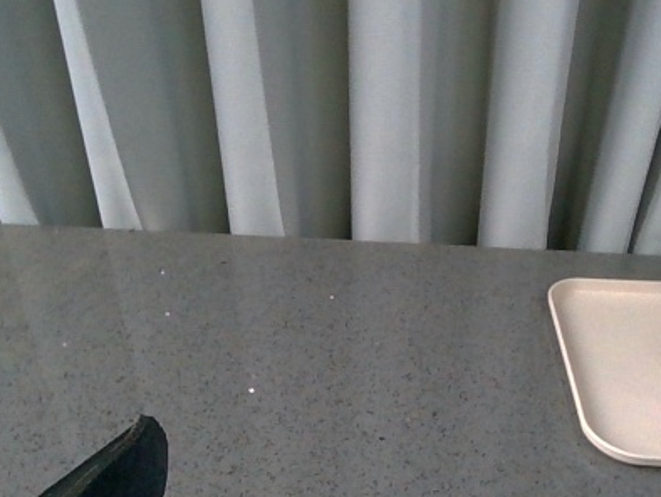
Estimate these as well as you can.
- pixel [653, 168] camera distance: 632 millimetres
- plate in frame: yes
